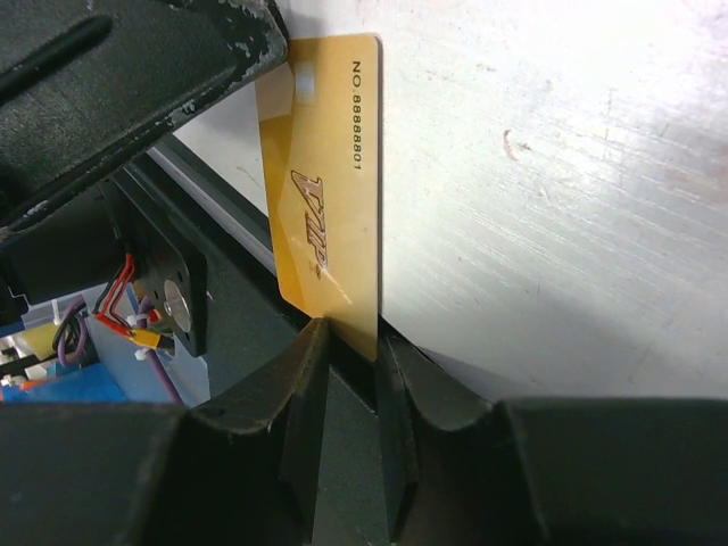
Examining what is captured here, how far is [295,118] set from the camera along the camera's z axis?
125mm

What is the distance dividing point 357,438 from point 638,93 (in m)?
0.13

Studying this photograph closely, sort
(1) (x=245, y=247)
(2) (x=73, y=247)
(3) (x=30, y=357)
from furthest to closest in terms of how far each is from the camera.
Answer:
(3) (x=30, y=357), (2) (x=73, y=247), (1) (x=245, y=247)

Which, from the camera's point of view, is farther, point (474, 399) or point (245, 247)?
point (245, 247)

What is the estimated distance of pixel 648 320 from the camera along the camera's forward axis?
7.3 centimetres

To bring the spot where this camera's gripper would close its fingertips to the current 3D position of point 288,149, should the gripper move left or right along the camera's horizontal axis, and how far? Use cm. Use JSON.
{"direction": "left", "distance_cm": 1.9}

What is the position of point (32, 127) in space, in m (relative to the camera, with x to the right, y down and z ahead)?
(-0.070, -0.031, 0.095)

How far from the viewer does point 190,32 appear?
0.10 meters

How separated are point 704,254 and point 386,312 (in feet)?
0.25

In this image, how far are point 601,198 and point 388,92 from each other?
51 mm

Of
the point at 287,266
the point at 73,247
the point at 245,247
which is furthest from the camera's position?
the point at 73,247

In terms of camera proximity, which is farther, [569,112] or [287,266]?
[287,266]

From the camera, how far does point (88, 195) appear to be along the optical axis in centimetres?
25.2

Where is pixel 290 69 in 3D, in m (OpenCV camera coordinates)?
(-0.019, -0.054, 0.120)

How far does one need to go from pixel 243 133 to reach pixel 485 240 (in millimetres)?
98

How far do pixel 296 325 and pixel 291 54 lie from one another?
9.3 centimetres

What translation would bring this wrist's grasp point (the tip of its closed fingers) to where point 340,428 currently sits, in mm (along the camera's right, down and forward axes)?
(-5, 38, 13)

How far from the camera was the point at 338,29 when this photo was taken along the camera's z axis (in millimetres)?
105

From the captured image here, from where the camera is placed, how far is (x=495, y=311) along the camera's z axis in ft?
0.31

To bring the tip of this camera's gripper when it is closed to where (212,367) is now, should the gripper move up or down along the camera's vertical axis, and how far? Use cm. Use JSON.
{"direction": "down", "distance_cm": 3.7}

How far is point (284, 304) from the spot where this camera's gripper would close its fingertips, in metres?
0.04

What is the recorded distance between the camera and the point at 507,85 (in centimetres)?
7.8

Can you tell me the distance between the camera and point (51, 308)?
1.783ft

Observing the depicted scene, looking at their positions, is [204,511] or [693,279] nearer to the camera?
[204,511]

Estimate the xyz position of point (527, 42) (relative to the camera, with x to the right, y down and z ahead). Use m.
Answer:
(0.028, -0.038, 0.074)

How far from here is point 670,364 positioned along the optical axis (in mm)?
72

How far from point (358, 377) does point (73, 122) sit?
10.6 centimetres
